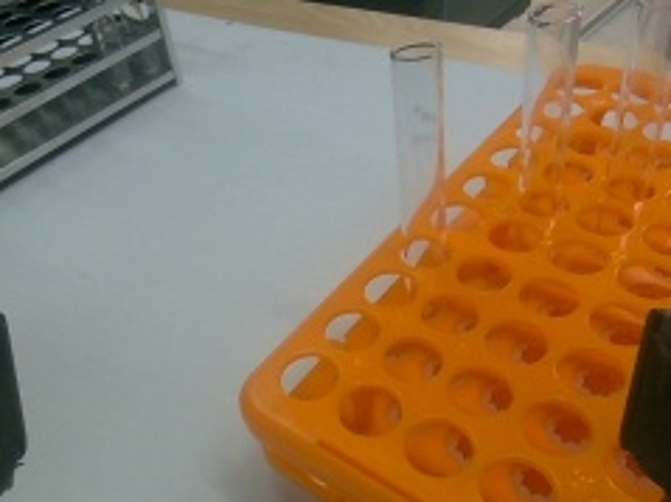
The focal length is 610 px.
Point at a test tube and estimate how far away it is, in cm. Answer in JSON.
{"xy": [548, 79], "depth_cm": 19.0}
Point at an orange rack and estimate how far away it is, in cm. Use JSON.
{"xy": [433, 402], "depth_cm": 17.3}
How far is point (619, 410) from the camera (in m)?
0.163
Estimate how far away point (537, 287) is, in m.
0.198
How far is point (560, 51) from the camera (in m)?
0.182
